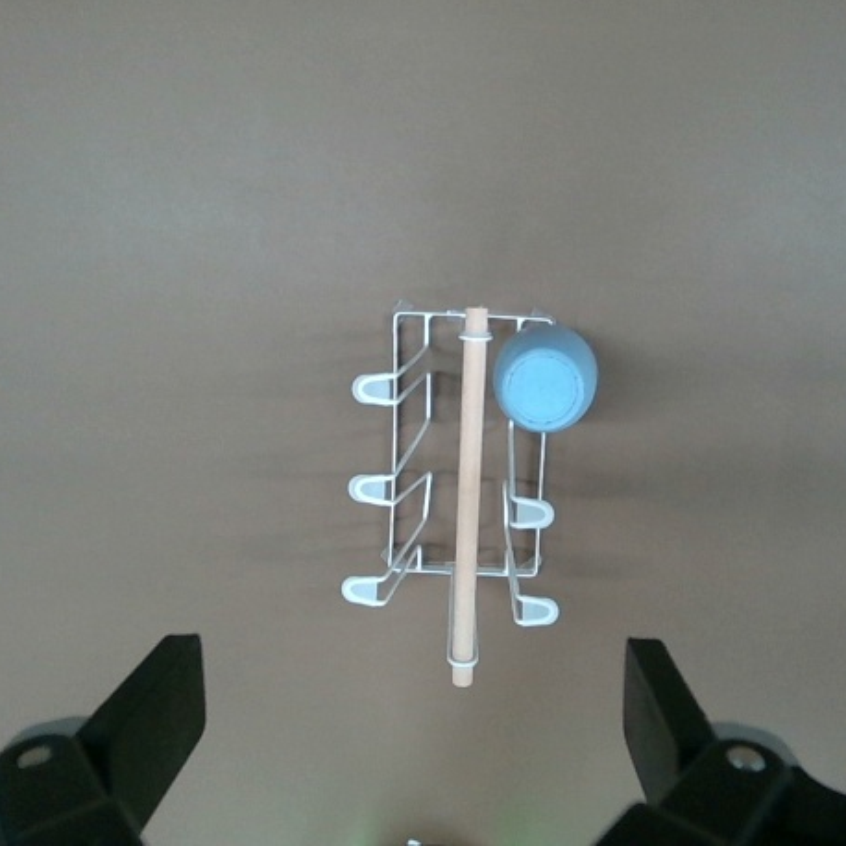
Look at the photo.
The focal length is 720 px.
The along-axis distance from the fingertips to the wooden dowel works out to 28.7 centimetres.
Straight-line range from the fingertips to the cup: 30.5 centimetres.
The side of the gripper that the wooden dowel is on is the right.
